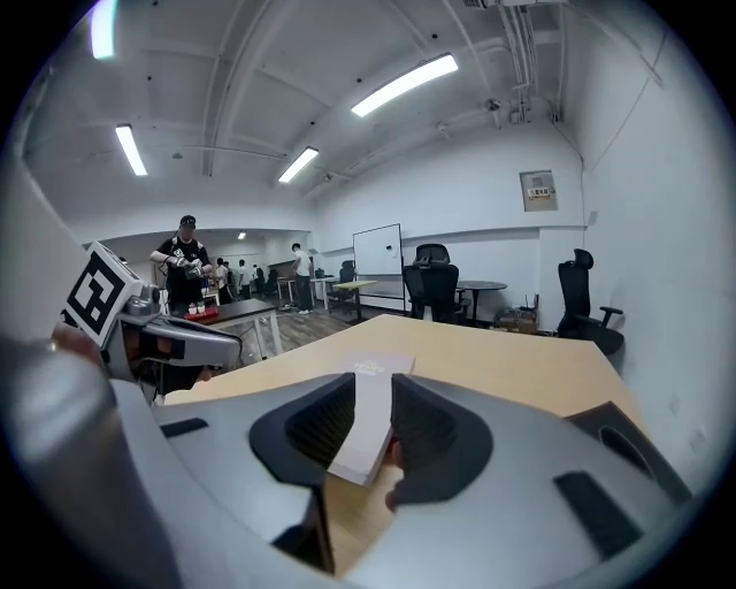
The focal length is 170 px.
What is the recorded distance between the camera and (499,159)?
1736 mm

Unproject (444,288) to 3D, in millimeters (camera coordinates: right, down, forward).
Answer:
(583, -24, 1380)

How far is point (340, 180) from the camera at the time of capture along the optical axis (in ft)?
12.23

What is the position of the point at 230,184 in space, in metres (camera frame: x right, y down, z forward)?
(-3.290, -2.444, 2.926)

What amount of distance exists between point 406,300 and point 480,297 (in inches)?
48.88

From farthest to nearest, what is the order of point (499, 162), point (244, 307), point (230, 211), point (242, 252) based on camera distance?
point (242, 252), point (230, 211), point (499, 162), point (244, 307)

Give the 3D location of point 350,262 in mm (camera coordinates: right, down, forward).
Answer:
(-527, -624, 3774)

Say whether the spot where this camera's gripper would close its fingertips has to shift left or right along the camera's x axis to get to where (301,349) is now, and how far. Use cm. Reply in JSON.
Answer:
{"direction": "left", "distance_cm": 26.2}

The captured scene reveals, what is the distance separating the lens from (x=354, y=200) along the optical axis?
11.955ft

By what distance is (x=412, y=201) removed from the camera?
2.78 metres

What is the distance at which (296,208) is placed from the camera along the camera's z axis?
422.7 cm

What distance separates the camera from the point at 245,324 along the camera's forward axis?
3.10m

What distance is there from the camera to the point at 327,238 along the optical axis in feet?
14.89

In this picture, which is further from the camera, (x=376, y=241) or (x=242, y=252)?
(x=242, y=252)

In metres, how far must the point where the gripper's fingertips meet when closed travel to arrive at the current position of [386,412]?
0.17

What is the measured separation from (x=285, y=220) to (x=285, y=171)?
1.75m

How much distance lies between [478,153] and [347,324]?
11.361 ft

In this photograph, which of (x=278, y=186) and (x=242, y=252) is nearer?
(x=278, y=186)

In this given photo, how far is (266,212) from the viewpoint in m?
3.68

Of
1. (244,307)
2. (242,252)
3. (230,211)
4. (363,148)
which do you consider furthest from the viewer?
(242,252)

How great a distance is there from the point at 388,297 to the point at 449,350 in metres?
2.84

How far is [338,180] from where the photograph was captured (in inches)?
145.70

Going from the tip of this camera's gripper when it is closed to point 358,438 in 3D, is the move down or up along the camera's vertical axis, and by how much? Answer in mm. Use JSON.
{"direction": "down", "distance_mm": 130}

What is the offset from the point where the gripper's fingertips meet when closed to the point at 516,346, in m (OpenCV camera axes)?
(0.493, 0.137, 0.372)

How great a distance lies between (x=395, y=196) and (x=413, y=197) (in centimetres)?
39.7

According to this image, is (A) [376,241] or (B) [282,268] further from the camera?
(B) [282,268]

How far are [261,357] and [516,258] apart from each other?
3.63 m
